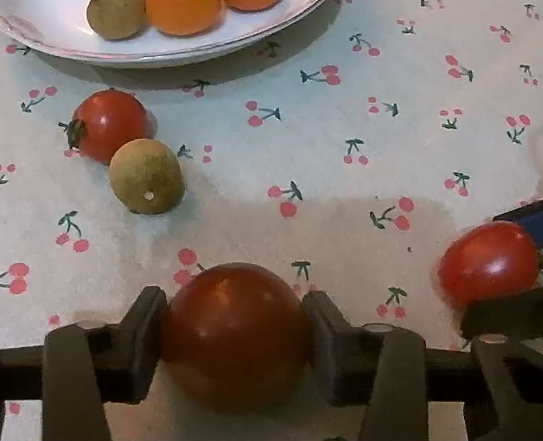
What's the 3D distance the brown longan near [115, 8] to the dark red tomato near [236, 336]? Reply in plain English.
The distance is about 15.2 cm.
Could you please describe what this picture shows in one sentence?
A dark gripper is positioned around a round red fruit that looks like a tomato, on a pale cloth with a cherry print, with other small fruits nearby and part of a plate of fruit at the top.
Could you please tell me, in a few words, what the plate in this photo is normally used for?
Holding or serving food.
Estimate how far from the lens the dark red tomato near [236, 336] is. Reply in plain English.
Around 13.0 cm.
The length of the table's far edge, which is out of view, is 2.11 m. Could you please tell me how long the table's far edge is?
The table's far edge is 2.11 m long.
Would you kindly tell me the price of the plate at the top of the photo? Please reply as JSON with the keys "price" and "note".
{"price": null, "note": "The price of the plate can't be told from the photo."}
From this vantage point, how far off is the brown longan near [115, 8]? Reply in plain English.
It's about 20.6 cm away.
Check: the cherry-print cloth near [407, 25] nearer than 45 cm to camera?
yes
